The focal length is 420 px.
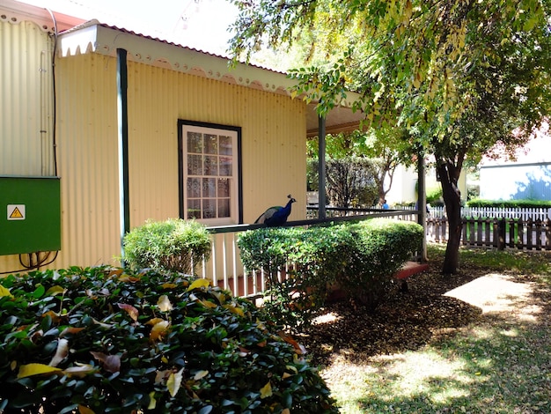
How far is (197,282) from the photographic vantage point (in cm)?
199

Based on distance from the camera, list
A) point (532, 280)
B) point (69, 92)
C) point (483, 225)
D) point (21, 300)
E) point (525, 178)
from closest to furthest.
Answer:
1. point (21, 300)
2. point (69, 92)
3. point (532, 280)
4. point (483, 225)
5. point (525, 178)

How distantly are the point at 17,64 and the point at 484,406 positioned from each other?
608 cm

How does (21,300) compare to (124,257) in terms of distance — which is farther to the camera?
(124,257)

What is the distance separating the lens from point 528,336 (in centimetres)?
535

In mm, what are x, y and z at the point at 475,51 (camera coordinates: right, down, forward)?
(2773, -2152, 5785)

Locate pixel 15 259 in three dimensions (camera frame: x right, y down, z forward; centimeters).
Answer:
(-311, 63, 499)

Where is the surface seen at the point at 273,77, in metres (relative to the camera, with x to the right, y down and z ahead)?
(-0.03, -1.82, 5.90)

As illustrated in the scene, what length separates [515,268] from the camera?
9.94 metres

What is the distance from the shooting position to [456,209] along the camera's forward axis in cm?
966

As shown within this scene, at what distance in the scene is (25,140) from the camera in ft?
16.4

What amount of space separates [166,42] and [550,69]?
21.8ft

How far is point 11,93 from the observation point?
16.1 ft

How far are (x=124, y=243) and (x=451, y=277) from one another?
7.25 meters

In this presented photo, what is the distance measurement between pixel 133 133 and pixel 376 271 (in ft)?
13.0

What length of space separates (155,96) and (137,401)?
18.8 ft

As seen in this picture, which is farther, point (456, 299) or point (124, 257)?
point (456, 299)

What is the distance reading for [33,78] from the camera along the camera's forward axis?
5.08 metres

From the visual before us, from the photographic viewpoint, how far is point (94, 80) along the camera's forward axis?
18.5 ft

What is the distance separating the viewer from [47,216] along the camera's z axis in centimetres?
495

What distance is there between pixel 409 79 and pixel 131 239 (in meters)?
3.42

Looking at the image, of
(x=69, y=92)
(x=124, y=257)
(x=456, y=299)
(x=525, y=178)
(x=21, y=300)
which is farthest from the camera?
(x=525, y=178)

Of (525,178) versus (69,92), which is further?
(525,178)
